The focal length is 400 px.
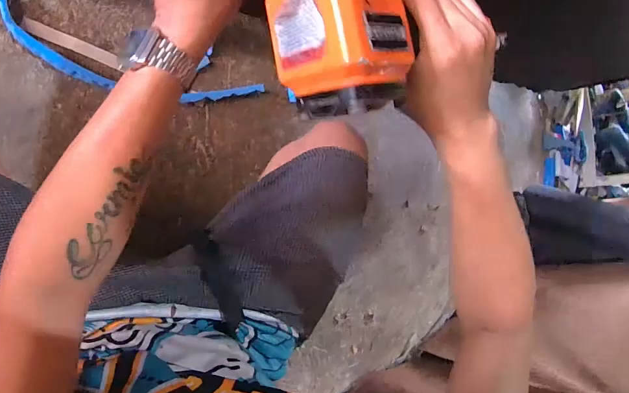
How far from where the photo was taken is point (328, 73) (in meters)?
0.174

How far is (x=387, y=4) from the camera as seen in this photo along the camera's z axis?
0.174 m

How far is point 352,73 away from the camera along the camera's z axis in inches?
6.64

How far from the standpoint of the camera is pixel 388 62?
17.6 centimetres

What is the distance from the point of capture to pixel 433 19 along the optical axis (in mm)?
205

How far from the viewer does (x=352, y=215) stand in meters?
0.550

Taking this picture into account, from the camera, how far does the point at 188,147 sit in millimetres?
757

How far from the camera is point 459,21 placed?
21.7 centimetres

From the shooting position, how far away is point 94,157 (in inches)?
9.17

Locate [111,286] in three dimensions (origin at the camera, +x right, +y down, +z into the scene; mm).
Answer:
(-220, 109, 399)
